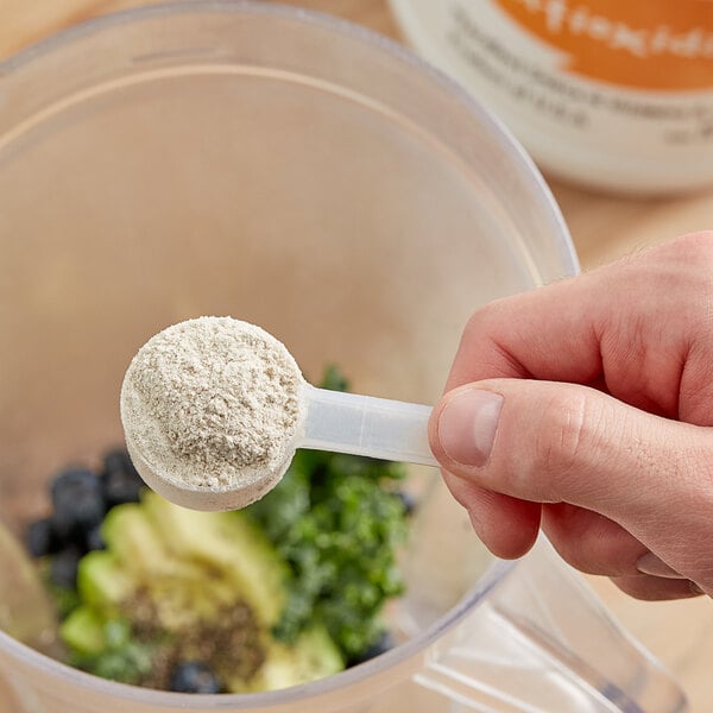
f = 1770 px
width across the plastic measuring scoop near (304, 431) = 42 millimeters
measured depth of the plastic measuring scoop near (304, 431) = 425 millimeters
